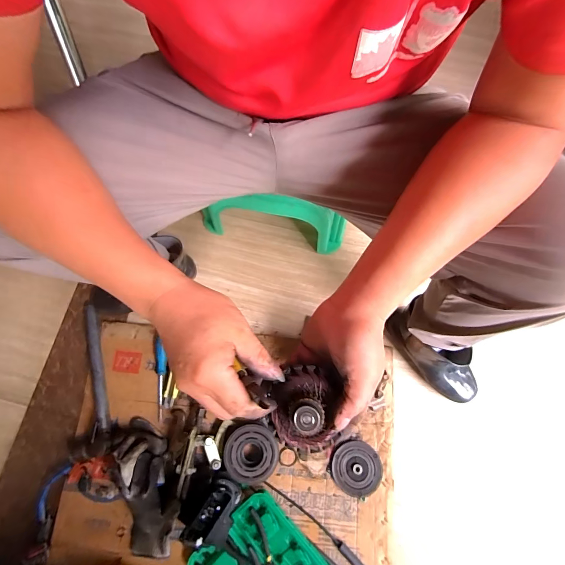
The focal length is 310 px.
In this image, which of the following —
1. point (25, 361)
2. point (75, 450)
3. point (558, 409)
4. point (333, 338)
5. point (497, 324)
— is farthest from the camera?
point (558, 409)

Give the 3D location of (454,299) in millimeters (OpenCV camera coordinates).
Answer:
(231, 22, 411)

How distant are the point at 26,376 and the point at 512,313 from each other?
948mm

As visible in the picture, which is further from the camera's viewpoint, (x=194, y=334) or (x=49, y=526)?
(x=49, y=526)

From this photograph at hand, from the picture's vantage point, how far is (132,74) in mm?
396

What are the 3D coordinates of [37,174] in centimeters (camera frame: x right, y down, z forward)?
(-18.9, -8.3, 23.7)

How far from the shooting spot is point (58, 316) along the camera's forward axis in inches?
30.05

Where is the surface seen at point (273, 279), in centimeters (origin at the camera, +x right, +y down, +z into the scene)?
(-2.3, -0.7, 77.5)

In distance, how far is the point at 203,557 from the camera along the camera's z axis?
61.6 cm

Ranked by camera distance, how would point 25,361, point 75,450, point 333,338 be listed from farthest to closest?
point 25,361, point 75,450, point 333,338

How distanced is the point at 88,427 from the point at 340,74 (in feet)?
2.63

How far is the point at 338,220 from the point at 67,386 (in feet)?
2.40

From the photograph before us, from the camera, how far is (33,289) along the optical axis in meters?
0.76

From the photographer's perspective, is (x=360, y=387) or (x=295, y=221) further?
(x=295, y=221)

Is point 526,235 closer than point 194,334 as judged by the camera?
No

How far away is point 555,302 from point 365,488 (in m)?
0.55

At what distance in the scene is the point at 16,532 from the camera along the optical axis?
2.082ft

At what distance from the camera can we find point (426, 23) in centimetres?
20.3

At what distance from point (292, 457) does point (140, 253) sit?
59.9cm

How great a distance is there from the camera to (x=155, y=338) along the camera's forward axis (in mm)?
732

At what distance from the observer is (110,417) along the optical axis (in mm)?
678

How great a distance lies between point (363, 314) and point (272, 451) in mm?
498

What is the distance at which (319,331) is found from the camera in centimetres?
30.3
